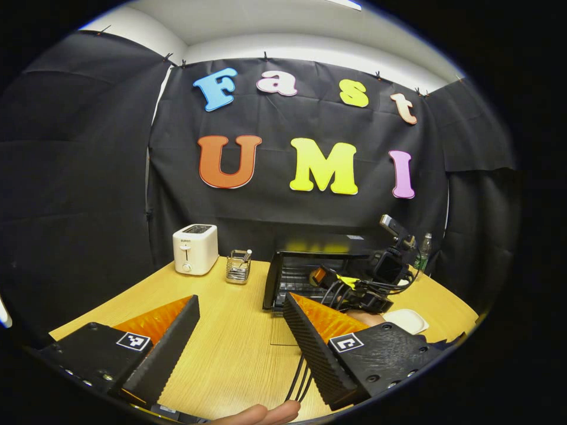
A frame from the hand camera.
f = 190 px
Operator: Point (98, 214) is it farther from camera than point (206, 132)?
Robot: no
Operator: Would you say point (113, 137) is behind point (147, 102), depth-wise, from the camera's view?
Robot: no
Operator: distance camera point (120, 133)
Answer in centimetres. Tell me briefly.
Robot: The picture puts point (120, 133) at a depth of 52.7 cm.
Operator: Am I right that point (207, 278) is closer to the camera than point (304, 231), or not?
Robot: yes
